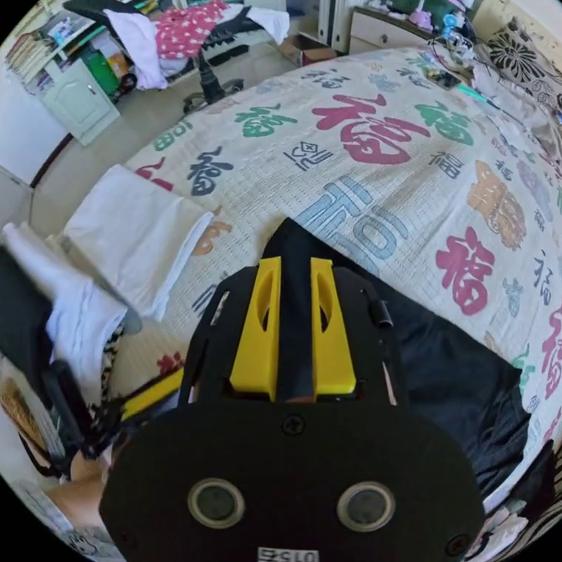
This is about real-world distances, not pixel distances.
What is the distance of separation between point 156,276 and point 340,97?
1.208 feet

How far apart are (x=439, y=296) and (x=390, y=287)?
0.062 m

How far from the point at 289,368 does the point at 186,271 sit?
0.451 ft

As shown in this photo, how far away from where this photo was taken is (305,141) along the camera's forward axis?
8.79 inches

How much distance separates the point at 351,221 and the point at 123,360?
301 millimetres

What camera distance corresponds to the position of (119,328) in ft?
0.638

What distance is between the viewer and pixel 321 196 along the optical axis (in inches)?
7.99

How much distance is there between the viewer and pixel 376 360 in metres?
0.064

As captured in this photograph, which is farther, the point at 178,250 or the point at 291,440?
the point at 178,250

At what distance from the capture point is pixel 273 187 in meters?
0.209

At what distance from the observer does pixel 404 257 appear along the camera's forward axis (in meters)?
0.186

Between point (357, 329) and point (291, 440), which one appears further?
point (357, 329)

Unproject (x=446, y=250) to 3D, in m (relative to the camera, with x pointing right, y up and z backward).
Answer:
(0.184, 0.031, -0.182)

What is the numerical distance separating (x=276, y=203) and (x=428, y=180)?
19.0 cm

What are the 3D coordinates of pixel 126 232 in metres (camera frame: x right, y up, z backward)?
(-0.182, 0.052, -0.201)

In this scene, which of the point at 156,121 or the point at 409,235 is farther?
the point at 156,121

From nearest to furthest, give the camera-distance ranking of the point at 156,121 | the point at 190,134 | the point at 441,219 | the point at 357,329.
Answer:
the point at 357,329 → the point at 441,219 → the point at 190,134 → the point at 156,121

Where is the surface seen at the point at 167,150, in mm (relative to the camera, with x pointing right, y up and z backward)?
(-170, 184, -239)

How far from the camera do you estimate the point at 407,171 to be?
200mm

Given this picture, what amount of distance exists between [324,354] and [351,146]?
25.7 cm

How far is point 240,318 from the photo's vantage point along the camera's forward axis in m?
0.083

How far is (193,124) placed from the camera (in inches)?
9.71

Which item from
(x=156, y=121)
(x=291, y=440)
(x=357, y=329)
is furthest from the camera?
(x=156, y=121)
